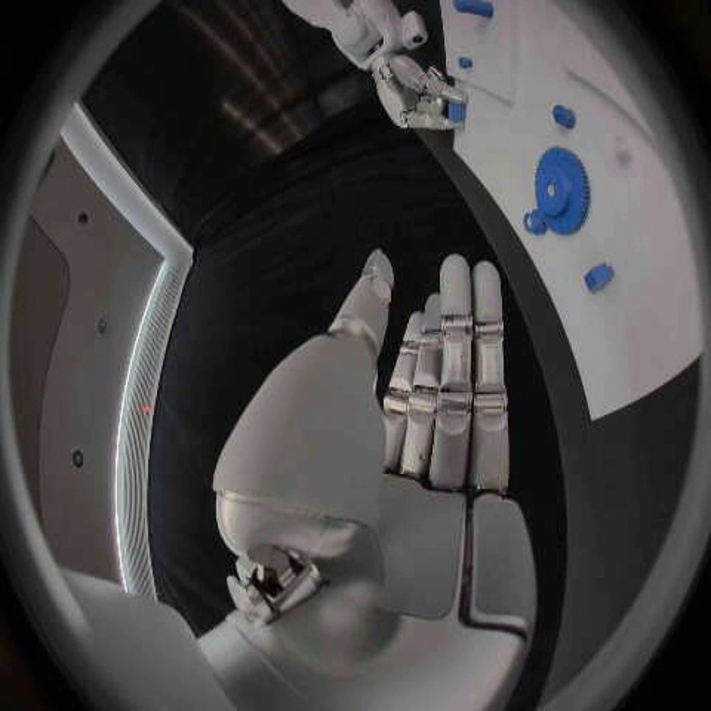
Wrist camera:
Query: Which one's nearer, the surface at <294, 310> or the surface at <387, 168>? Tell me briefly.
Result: Should be the surface at <294, 310>.
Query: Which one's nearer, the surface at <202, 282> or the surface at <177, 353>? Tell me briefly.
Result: Should be the surface at <177, 353>.
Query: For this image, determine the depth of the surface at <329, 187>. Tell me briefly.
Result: 1046 millimetres, roughly.
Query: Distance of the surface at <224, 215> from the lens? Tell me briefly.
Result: Maybe 1202 millimetres.
